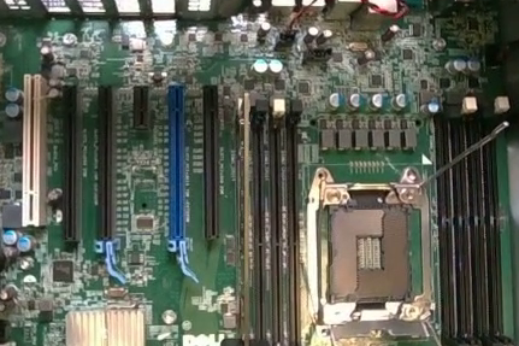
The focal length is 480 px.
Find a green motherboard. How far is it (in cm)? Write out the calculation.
Location: (135, 271)
Opposite edges: (0, 224), (507, 212)
Size in pixels = sqrt((507 - 0)^2 + (224 - 212)^2) = 507 px
Physical size: about 31.0 cm
Distance from the camera = focal length * physical size / size in pixels = 480 * 31.0 / 507 = 29.3 cm
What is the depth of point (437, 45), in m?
0.300
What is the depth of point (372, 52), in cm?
28.8
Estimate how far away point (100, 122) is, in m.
0.282
